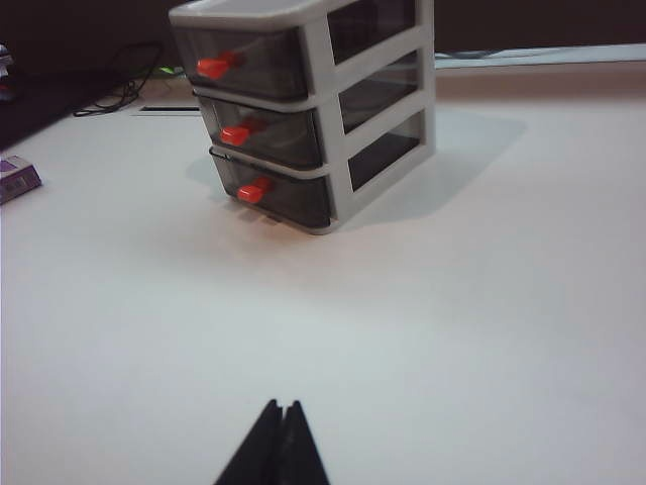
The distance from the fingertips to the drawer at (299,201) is 264 millimeters.
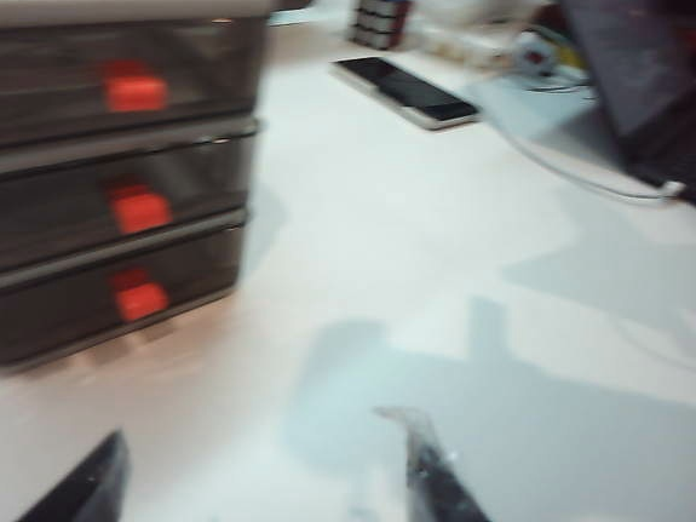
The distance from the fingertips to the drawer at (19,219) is 162 millimeters.
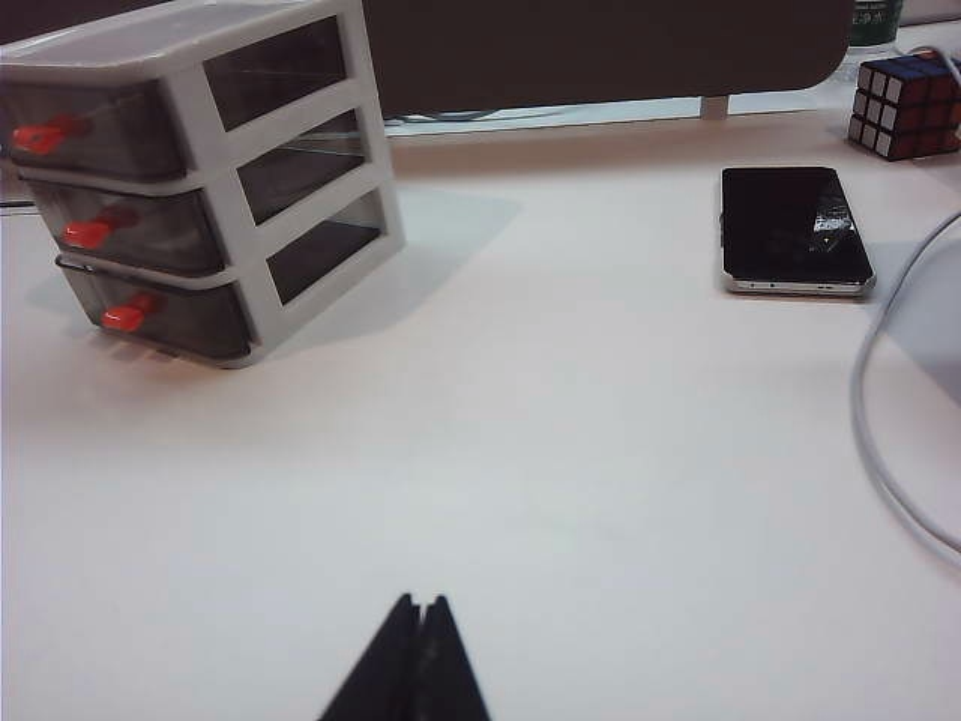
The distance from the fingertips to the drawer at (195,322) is 303 millimeters.
